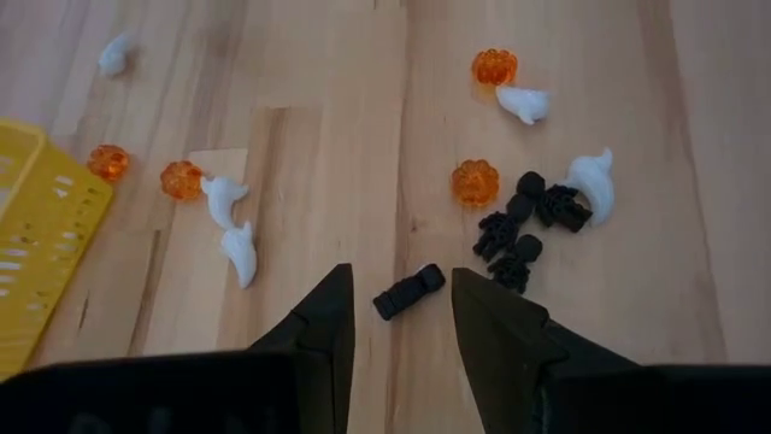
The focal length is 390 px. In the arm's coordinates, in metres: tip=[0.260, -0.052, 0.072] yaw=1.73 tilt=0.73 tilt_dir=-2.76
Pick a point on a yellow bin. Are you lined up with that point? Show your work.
Yellow bin: pixel (35, 246)
Where the gripper would land if lowered vertically: (443, 319)
Error right in the image ≈ -0.211 m
Error up in the image ≈ 0.038 m
Image right, in the arm's axes = (cos(yaw), sin(yaw)) = (cos(1.73), sin(1.73)) = (-0.159, 0.987)
Image up, in the arm's axes = (-sin(yaw), cos(yaw)) = (-0.987, -0.159)
Move = error right × image right + error up × image up = -0.211 × (-0.159, 0.987) + 0.038 × (-0.987, -0.159) = (-0.004, -0.214) m
New position = tip + move = (0.260, -0.052) + (-0.004, -0.214) = (0.256, -0.266) m
Distance to move = √((-0.004)² + (-0.214)²) = 0.214 m
Lined up (within 0.02 m)? 0.214 ≥ 0.02, so no
